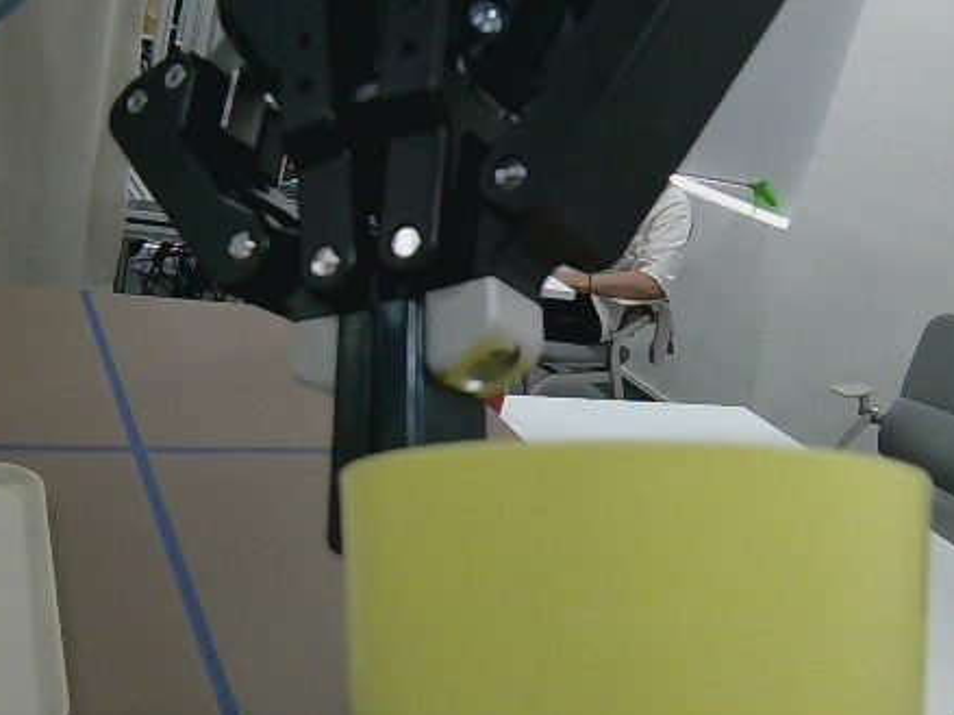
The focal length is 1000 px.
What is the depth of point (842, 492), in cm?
11.2
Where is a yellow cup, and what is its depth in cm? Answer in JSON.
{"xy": [624, 644], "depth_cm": 10.5}
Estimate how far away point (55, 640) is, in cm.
59.0
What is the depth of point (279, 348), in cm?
115.9
